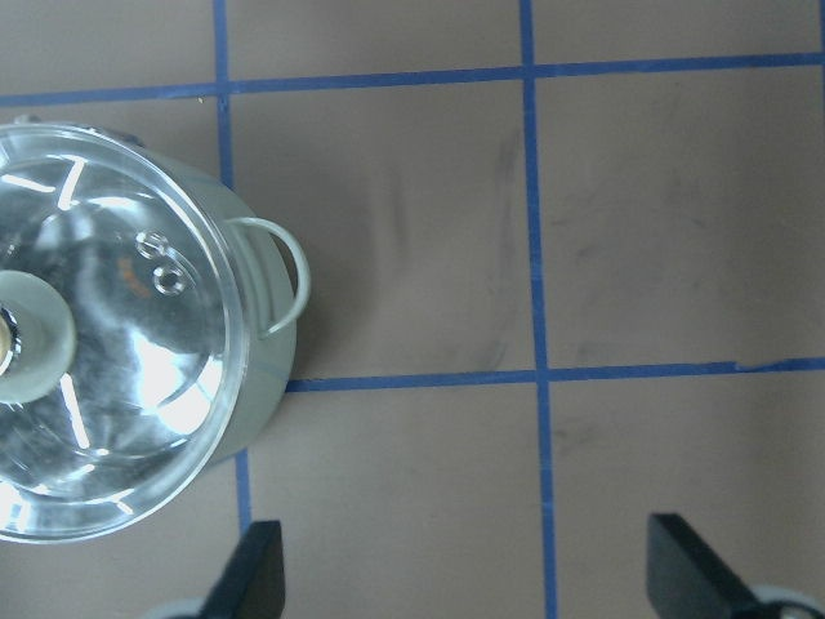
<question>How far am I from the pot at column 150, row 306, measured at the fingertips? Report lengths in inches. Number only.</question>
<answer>11.8</answer>
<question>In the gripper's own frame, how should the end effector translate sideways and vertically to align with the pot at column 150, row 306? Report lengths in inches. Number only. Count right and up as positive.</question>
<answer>-7.3, 1.5</answer>
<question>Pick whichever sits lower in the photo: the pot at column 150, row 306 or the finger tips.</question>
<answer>the finger tips</answer>
